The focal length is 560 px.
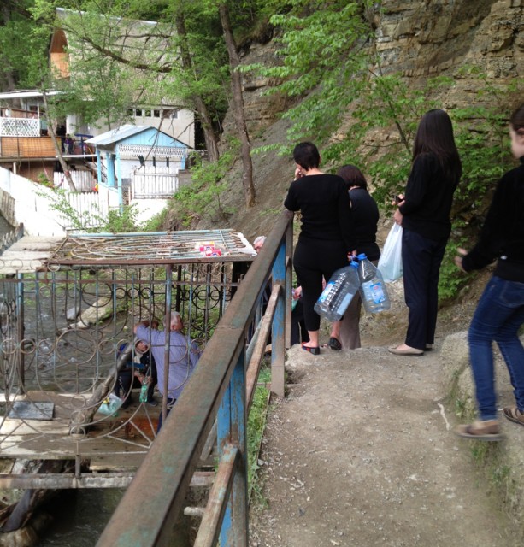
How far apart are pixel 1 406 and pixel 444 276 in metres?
6.25

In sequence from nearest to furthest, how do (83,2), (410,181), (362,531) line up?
(362,531), (410,181), (83,2)

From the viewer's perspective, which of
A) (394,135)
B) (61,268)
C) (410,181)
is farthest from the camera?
(394,135)

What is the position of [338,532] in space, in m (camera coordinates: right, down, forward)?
(0.34, 1.16, 2.52)

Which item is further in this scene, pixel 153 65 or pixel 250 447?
pixel 153 65

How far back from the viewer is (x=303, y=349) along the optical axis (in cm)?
447

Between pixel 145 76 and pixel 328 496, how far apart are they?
19.6 metres

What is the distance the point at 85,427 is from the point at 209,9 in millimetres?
11351

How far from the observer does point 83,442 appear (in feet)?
21.7

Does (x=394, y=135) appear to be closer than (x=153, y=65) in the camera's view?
Yes

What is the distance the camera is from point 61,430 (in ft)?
22.5

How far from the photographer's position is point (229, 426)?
5.65 feet

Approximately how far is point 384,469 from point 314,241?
1.75m

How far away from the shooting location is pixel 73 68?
22.8 meters

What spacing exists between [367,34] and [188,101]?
1352 cm

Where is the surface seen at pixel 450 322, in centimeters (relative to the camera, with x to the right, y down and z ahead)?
(215, 56, 645)

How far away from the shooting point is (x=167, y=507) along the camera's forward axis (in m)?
0.88

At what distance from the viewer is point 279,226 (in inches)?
139

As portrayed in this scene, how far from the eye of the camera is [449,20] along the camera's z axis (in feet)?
37.0

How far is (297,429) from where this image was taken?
3.35 m

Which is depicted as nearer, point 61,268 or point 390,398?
point 390,398

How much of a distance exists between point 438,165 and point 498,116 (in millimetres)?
2676

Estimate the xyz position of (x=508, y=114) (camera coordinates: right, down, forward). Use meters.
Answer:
(2.70, -1.75, 6.19)
